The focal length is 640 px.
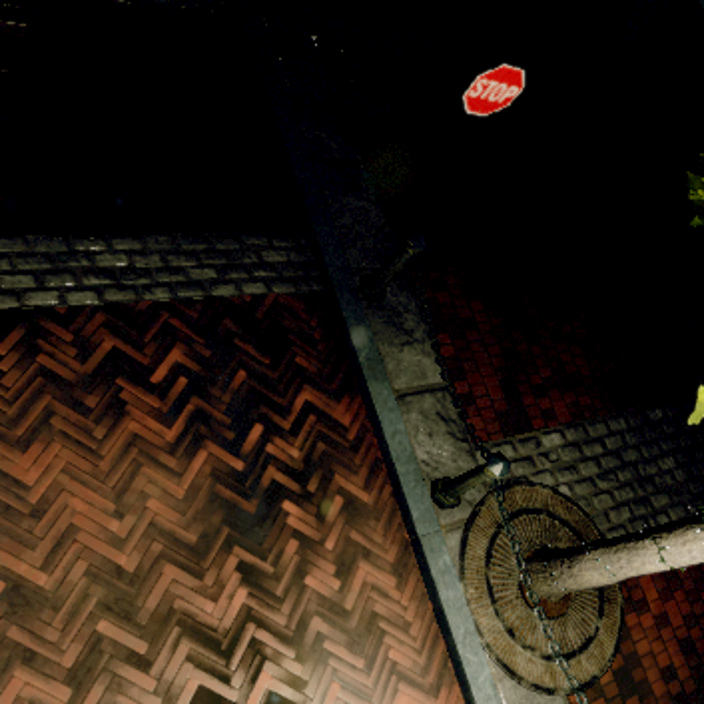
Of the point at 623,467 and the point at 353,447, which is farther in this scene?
the point at 623,467

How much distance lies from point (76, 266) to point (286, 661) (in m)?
3.38

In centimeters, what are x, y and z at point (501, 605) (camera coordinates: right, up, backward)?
(127, -216, -518)

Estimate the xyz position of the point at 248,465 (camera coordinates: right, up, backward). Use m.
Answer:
(-0.81, -0.92, -4.90)

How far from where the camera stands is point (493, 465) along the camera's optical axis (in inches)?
186

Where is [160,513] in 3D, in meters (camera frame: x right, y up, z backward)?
(-1.37, -1.18, -4.43)

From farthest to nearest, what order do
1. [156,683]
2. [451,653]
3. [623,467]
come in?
[623,467], [451,653], [156,683]

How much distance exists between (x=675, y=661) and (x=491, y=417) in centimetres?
291

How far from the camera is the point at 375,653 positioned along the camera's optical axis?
466 centimetres

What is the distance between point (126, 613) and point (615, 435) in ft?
16.9

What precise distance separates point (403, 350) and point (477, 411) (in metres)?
0.93

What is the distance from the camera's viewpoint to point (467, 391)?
6.12 metres

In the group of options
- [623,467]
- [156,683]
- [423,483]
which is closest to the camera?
[156,683]

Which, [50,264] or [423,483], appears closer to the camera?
[50,264]

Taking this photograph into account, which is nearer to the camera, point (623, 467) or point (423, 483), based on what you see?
point (423, 483)

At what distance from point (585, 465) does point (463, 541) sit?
1817 mm

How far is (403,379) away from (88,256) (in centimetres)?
281

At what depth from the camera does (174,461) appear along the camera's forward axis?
15.3ft

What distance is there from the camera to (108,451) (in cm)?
447

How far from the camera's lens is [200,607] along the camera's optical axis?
425 cm

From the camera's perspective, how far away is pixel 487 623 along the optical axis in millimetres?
5045

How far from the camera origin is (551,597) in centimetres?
537

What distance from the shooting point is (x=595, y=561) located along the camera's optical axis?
15.7ft
